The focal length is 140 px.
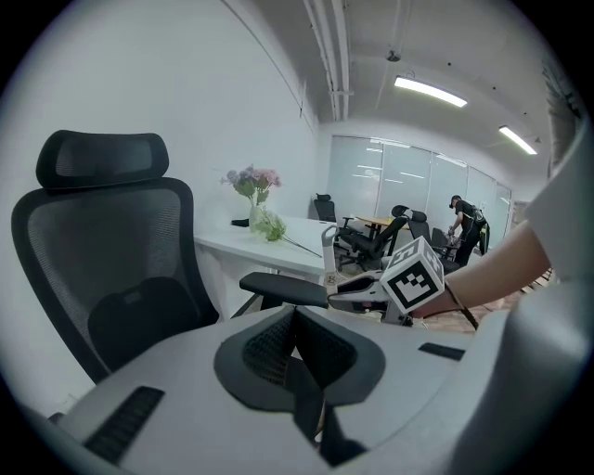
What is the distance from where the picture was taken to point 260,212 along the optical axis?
21.90 inches

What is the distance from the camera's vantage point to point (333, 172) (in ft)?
8.615

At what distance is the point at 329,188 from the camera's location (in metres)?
2.735

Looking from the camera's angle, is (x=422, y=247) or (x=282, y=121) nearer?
(x=422, y=247)

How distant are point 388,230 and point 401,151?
2.042 meters

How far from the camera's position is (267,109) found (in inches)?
32.89

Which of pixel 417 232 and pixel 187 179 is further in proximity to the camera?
pixel 417 232

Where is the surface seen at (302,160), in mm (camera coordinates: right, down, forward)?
(95, -1068, 1783)

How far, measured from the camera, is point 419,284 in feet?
0.431

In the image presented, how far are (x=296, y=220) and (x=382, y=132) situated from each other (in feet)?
9.149

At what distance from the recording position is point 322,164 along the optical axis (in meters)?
2.610

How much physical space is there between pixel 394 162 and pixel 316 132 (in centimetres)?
163.7

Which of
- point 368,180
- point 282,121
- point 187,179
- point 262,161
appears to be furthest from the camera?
point 368,180

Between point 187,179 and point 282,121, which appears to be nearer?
point 187,179

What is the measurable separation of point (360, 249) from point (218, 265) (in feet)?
5.376

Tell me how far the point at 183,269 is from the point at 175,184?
0.892 ft

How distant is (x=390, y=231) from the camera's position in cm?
142.8

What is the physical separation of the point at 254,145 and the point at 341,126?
8.236 ft

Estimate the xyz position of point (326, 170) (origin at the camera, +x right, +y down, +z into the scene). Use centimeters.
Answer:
(62.4, -137.5, 262.3)

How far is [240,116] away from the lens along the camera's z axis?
2.069 feet

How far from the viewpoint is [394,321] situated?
16.3 centimetres

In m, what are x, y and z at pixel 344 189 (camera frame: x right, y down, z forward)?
(1.000, -0.983, 2.653)

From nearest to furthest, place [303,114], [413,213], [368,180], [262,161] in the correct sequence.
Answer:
1. [262,161]
2. [303,114]
3. [413,213]
4. [368,180]
